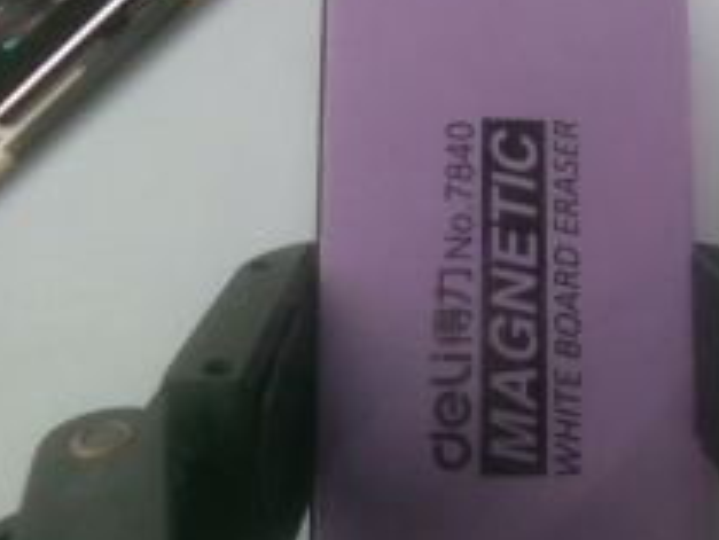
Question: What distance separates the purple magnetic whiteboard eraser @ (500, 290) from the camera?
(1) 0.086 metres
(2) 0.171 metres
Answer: 1

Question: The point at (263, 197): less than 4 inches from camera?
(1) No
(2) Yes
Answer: 1

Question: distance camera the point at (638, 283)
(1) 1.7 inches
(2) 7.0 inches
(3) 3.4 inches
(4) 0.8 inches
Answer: 3

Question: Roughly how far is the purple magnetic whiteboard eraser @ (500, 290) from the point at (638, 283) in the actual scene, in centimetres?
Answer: 1.6 centimetres

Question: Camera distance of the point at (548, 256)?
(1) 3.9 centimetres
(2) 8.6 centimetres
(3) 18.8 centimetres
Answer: 2

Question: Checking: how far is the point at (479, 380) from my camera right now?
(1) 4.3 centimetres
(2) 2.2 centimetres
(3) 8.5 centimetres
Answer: 3

